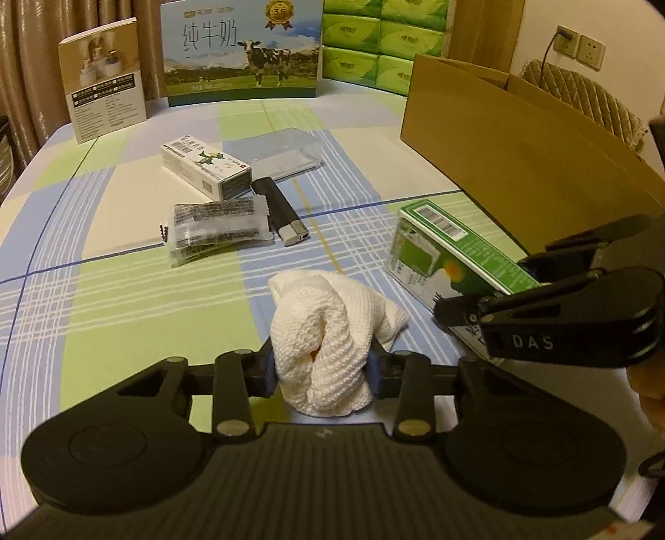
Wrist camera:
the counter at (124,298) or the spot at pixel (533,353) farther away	counter at (124,298)
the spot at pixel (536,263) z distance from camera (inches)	6.4
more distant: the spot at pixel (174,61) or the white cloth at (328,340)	spot at pixel (174,61)
